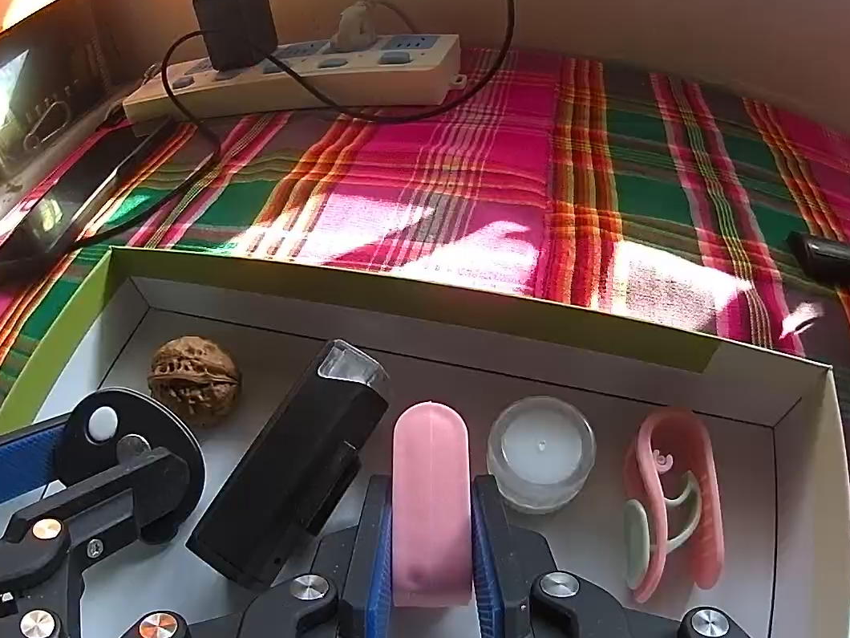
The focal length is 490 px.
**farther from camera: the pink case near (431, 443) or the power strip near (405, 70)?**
power strip

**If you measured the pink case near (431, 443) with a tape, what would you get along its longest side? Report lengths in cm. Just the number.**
4.7

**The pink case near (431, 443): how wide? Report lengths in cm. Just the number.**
1.7

